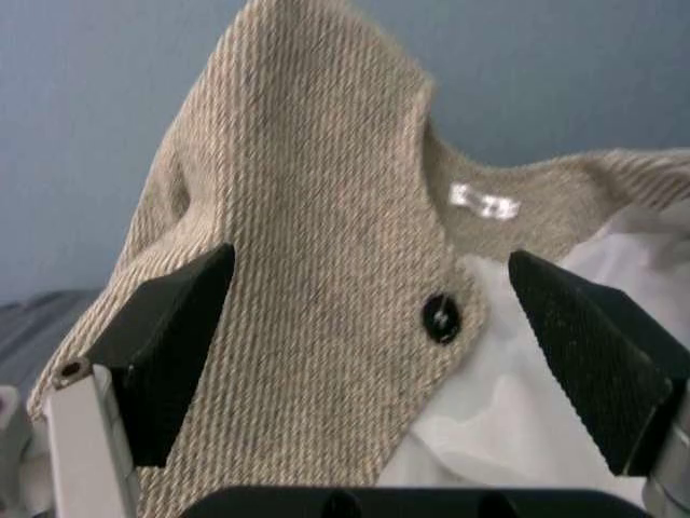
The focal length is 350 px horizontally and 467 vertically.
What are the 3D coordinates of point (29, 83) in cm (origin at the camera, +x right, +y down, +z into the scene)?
(-36.6, -15.6, 40.9)

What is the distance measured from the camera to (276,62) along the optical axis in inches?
7.25

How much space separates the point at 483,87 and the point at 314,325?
233 mm

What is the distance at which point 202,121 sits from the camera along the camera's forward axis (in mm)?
178

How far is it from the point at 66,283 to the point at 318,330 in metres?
0.538

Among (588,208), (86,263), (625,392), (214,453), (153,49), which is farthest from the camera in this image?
(86,263)

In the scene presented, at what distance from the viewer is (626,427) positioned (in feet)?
0.249

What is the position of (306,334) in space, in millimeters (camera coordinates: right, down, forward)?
(-19, 30, 193)

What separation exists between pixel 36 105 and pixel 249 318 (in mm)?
437

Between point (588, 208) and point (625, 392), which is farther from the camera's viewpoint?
point (588, 208)

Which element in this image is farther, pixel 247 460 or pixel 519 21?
pixel 519 21

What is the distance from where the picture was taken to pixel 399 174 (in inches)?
8.17

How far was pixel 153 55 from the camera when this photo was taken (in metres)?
0.365

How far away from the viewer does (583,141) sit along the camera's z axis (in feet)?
1.026

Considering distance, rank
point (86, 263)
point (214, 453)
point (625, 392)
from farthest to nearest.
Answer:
point (86, 263) → point (214, 453) → point (625, 392)

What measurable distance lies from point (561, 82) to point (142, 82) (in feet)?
1.357

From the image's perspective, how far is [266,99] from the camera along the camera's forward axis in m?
0.181

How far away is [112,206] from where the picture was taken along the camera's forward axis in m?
0.459

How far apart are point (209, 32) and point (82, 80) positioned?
0.562 feet

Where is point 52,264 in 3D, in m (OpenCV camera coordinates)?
(-0.441, 0.004, 0.530)

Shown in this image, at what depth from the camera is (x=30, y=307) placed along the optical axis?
21.25 inches

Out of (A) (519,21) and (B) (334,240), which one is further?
(A) (519,21)

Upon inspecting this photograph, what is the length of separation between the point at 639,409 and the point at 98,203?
55.3cm
